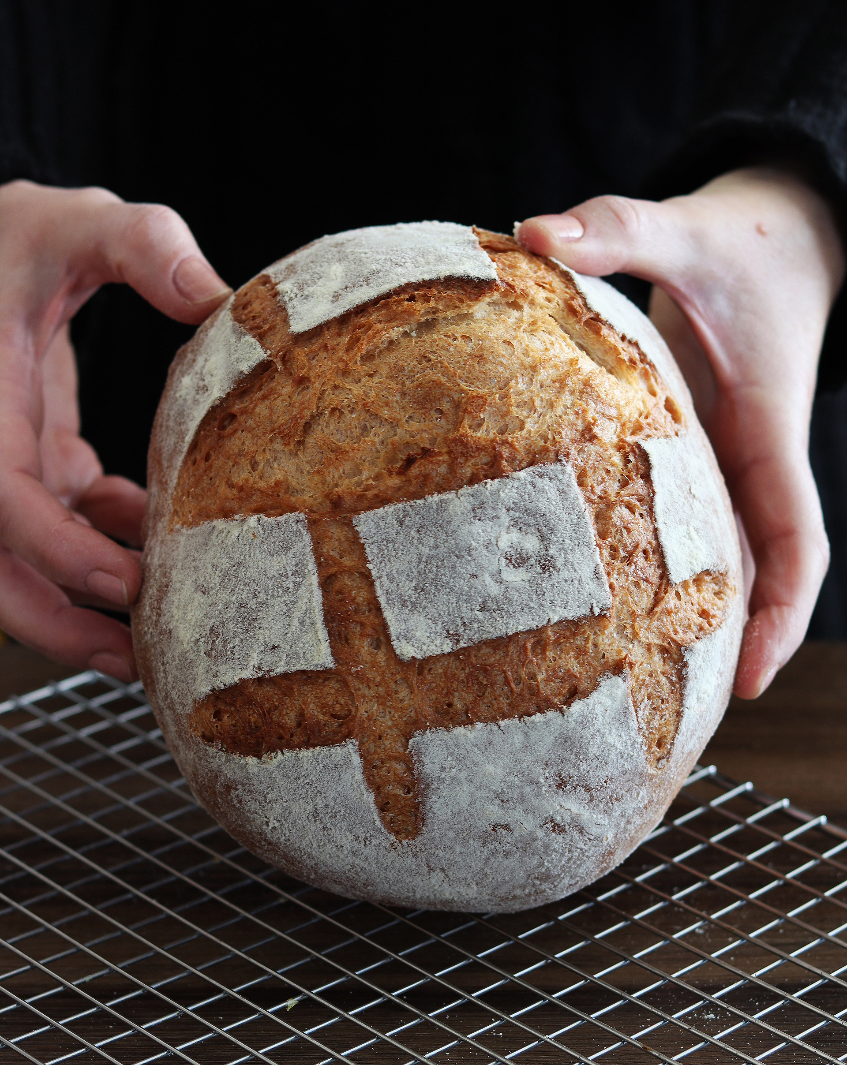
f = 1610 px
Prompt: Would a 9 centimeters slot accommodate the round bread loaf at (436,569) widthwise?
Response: No

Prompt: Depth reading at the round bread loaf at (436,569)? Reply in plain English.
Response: Approximately 47.5 centimeters.

